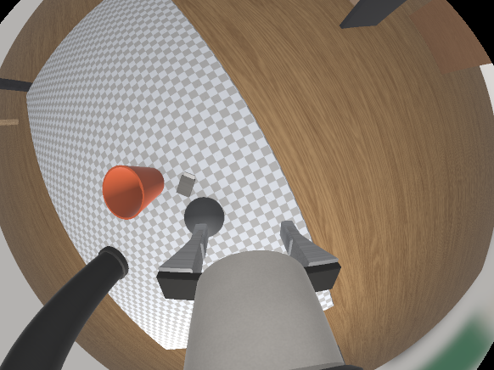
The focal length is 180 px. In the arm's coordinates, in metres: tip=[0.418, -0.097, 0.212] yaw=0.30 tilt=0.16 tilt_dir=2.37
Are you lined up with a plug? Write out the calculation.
Plug: pixel (186, 184)
Where the gripper would land: (244, 191)
Gap right in the image ≈ -0.102 m
Gap up in the image ≈ 0.017 m
Image right, in the arm's axes = (cos(yaw), sin(yaw)) = (cos(0.30), sin(0.30)) = (0.955, 0.296)
Image up, in the arm's axes = (-sin(yaw), cos(yaw)) = (-0.296, 0.955)
Move = gap right × image right + gap up × image up = -0.102 × (0.955, 0.296) + 0.017 × (-0.296, 0.955) = (-0.102, -0.014) m
Goal = tip + move = (0.418, -0.097) + (-0.102, -0.014) = (0.316, -0.111) m
Length of the move = √((-0.102)² + (-0.014)²) = 0.103 m
Lined up (within 0.02 m)? 0.103 ≥ 0.02, so no
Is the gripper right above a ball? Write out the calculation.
Ball: pixel (204, 215)
Where the gripper would land: (244, 191)
Gap right in the image ≈ -0.059 m
Gap up in the image ≈ -0.022 m
Image right, in the arm's axes = (cos(yaw), sin(yaw)) = (cos(0.30), sin(0.30)) = (0.955, 0.296)
Image up, in the arm's axes = (-sin(yaw), cos(yaw)) = (-0.296, 0.955)
Move = gap right × image right + gap up × image up = -0.059 × (0.955, 0.296) + (-0.022) × (-0.296, 0.955) = (-0.050, -0.038) m
Goal = tip + move = (0.418, -0.097) + (-0.050, -0.038) = (0.368, -0.135) m
Length of the move = √((-0.050)² + (-0.038)²) = 0.063 m
Lined up (within 0.02 m)? 0.063 ≥ 0.02, so no
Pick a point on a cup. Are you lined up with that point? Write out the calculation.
Cup: pixel (129, 190)
Where the gripper would land: (244, 191)
Gap right in the image ≈ -0.205 m
Gap up in the image ≈ 0.015 m
Image right, in the arm's axes = (cos(yaw), sin(yaw)) = (cos(0.30), sin(0.30)) = (0.955, 0.296)
Image up, in the arm's axes = (-sin(yaw), cos(yaw)) = (-0.296, 0.955)
Move = gap right × image right + gap up × image up = -0.205 × (0.955, 0.296) + 0.015 × (-0.296, 0.955) = (-0.200, -0.046) m
Goal = tip + move = (0.418, -0.097) + (-0.200, -0.046) = (0.218, -0.143) m
Length of the move = √((-0.200)² + (-0.046)²) = 0.205 m
Lined up (within 0.02 m)? 0.205 ≥ 0.02, so no
